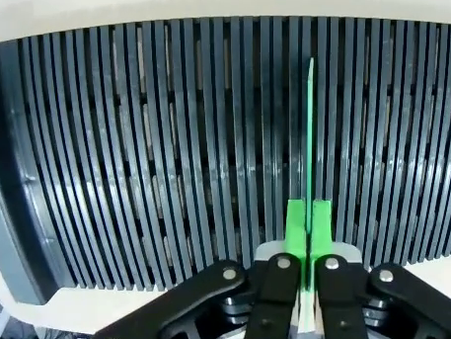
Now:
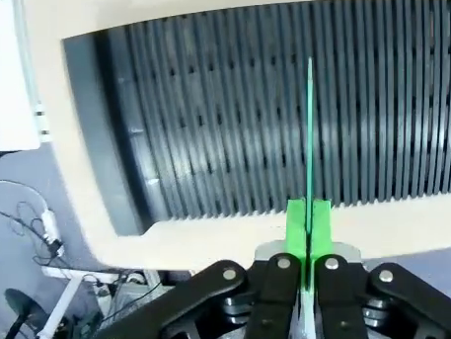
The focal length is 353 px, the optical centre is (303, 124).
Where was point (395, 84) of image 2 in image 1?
[363, 132]
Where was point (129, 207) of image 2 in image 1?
[26, 271]
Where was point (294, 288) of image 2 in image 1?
on the gripper
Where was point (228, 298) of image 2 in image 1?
on the gripper
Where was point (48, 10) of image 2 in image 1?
out of view
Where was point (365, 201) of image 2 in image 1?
hidden
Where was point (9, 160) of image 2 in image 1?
out of view
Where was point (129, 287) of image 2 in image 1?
hidden
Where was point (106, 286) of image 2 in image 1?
hidden
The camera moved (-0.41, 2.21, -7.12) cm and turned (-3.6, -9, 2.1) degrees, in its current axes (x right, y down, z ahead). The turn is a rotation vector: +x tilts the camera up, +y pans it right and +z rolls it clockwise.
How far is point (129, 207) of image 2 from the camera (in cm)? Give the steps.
Match in image 1: (26, 271)
Lens distortion: too large to triangulate
Depth ≈ 27.4 cm
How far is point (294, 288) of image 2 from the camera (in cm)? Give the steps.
Match in image 1: it moves with the camera, so can't triangulate
Depth ≈ 9.1 cm
